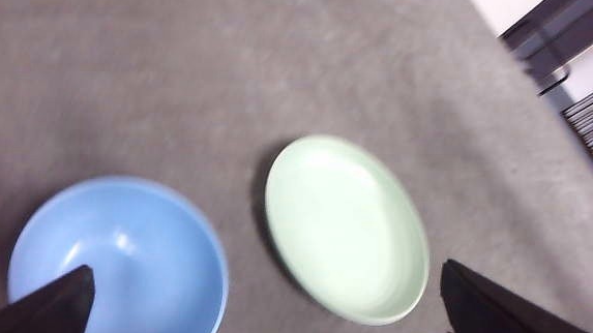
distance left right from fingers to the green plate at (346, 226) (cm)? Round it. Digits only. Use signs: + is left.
-8
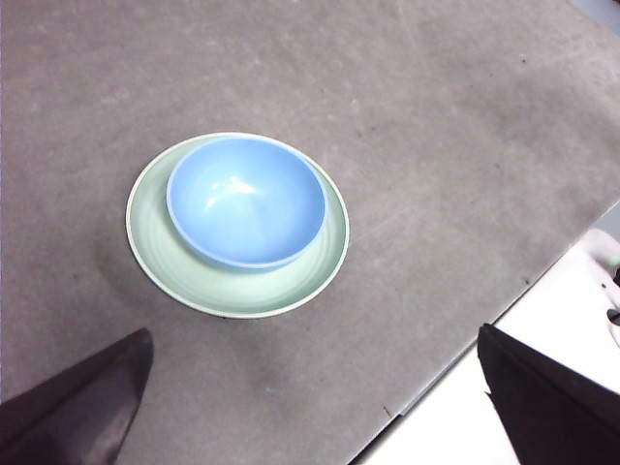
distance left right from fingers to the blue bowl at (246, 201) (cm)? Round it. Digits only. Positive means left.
+7
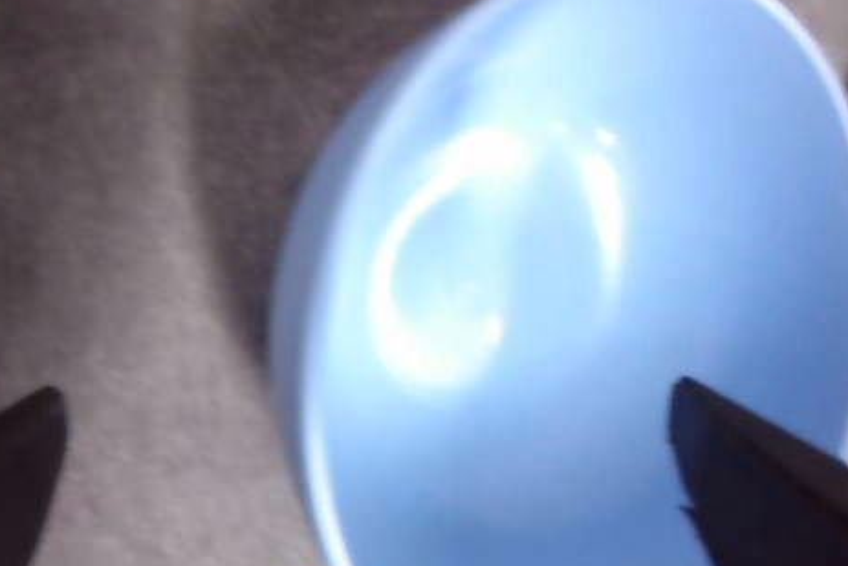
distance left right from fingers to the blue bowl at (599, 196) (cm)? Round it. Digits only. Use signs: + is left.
-5
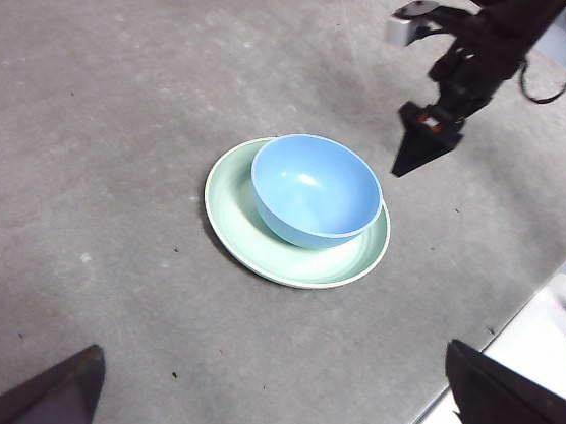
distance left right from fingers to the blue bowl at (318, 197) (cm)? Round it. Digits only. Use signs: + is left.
-4
